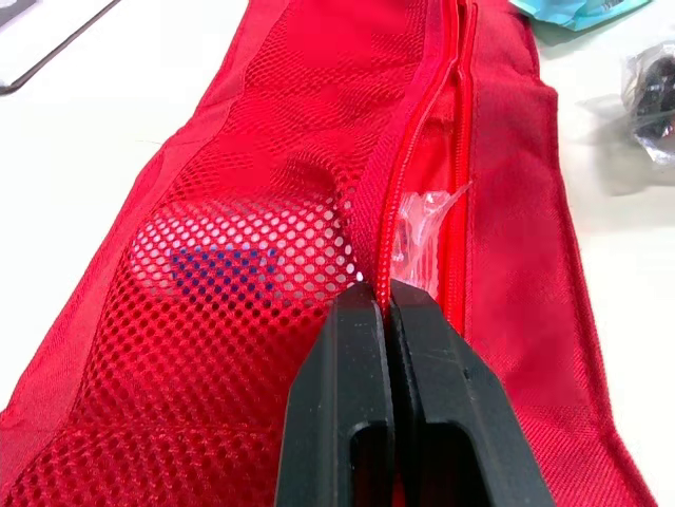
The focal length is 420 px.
Q1. From where this photo was taken, how far away is pixel 419,56, in inches?
A1. 6.8 inches.

Q2. At what distance from the camera does pixel 217,358 appear, in inches?
A2. 4.3 inches.

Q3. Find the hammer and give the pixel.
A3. I can't find the hammer in this picture.

